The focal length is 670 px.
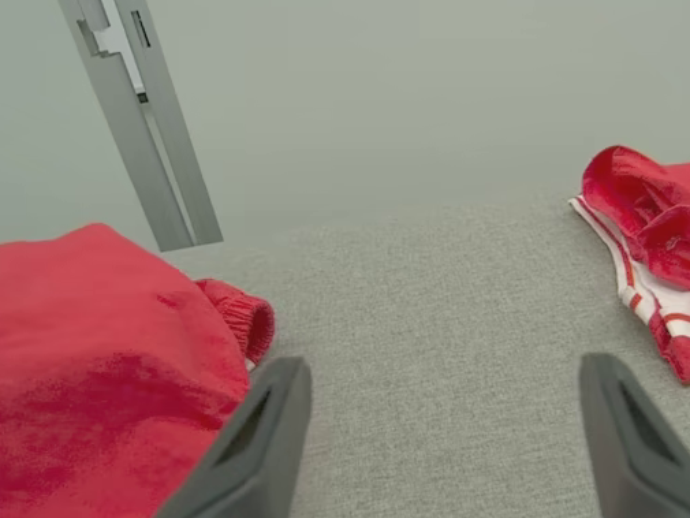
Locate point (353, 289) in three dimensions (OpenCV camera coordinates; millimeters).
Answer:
(5, 17, 381)

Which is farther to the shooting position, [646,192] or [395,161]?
[395,161]

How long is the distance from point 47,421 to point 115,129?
602mm

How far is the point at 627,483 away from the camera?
80 mm

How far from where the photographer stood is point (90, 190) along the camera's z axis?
0.802 metres

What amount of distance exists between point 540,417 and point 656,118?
2.041 feet

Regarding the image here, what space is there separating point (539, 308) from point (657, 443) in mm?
252

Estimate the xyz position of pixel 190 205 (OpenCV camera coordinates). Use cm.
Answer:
(-17.6, -6.0, 81.2)

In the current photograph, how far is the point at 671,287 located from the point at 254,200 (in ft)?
1.874

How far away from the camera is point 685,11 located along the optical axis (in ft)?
2.349

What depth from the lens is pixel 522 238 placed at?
0.405m

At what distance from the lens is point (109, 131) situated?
774 millimetres

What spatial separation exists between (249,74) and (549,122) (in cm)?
33.6

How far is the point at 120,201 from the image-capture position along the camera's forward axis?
808 mm

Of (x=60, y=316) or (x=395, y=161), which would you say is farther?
(x=395, y=161)

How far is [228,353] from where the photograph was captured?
0.877 feet

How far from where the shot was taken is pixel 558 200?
0.456m

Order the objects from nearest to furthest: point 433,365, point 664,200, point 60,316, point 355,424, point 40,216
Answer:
point 60,316 → point 355,424 → point 433,365 → point 664,200 → point 40,216

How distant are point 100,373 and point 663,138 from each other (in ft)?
2.415

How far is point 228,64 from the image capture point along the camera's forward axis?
743mm

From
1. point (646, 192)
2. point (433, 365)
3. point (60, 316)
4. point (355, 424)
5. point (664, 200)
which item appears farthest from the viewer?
point (646, 192)

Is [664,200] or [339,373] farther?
[664,200]

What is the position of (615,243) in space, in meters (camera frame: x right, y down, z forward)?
(0.151, -0.009, 0.366)
